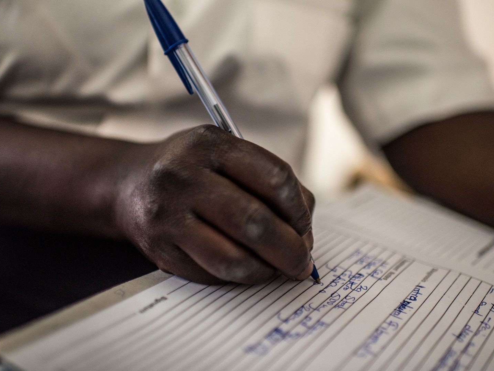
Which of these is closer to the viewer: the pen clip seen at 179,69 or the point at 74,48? the pen clip seen at 179,69
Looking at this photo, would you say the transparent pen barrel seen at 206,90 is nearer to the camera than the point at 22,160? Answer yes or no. yes
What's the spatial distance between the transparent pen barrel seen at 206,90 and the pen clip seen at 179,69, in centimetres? about 2.0 centimetres
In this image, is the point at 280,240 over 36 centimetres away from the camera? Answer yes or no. no
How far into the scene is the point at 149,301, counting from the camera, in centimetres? about 18.6 centimetres
